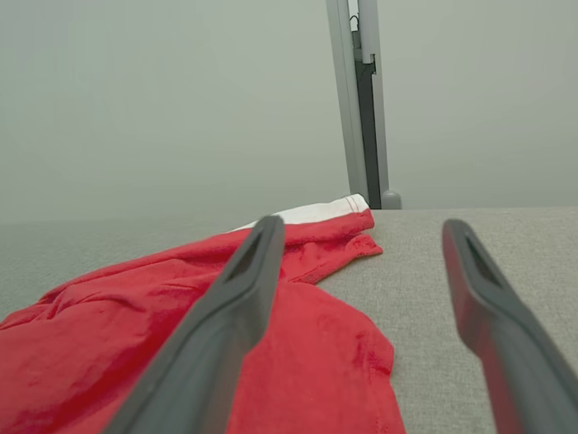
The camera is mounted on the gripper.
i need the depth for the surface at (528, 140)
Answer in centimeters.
Approximately 68.7 centimeters

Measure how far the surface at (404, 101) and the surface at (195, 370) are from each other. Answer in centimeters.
Approximately 74.3 centimeters

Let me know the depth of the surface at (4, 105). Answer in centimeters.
Approximately 97.2 centimeters

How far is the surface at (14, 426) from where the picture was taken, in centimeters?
Approximately 21.8 centimeters

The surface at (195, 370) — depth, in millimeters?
Approximately 68 millimeters

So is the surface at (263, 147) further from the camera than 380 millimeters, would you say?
Yes

